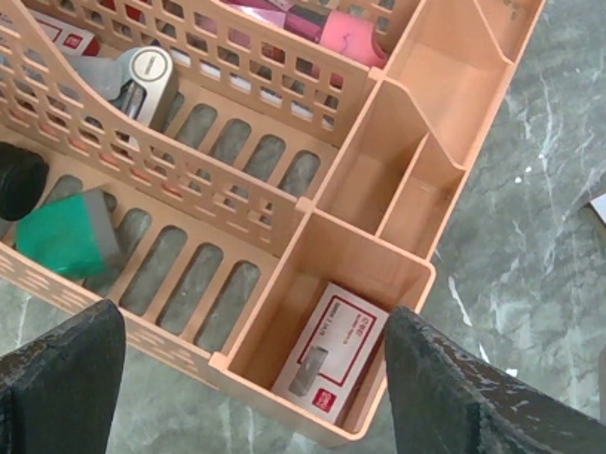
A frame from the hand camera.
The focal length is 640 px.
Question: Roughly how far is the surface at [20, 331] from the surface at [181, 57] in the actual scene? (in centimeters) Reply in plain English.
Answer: About 19 centimetres.

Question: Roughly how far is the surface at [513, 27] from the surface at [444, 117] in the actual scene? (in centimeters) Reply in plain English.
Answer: About 9 centimetres.

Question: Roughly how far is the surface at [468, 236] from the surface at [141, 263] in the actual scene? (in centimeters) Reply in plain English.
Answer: About 19 centimetres.

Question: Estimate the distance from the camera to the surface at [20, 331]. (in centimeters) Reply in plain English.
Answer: Around 35 centimetres.

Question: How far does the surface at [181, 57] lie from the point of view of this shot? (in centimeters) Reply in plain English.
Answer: It's 39 centimetres away.

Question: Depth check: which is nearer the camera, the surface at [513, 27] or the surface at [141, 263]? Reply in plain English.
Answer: Should be the surface at [141, 263].

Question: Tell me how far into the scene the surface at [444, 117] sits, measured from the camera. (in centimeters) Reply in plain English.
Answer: Depth: 39 centimetres.

